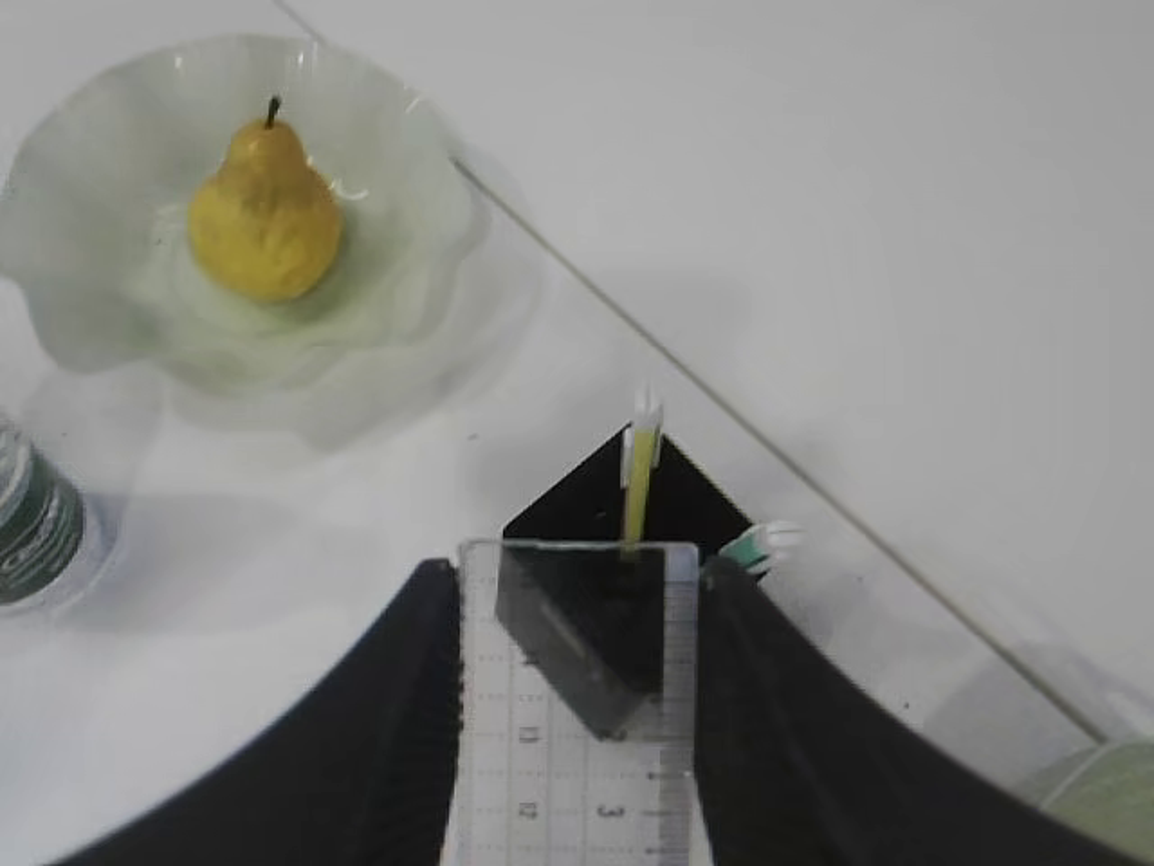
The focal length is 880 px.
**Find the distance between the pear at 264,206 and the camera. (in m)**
Approximately 0.417 meters.

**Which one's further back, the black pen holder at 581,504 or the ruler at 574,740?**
Probably the black pen holder.

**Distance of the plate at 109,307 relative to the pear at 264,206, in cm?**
approx 9.9 centimeters

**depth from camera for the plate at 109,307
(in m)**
Roughly 0.441 meters.

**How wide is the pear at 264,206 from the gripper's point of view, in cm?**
About 7.2 centimeters.

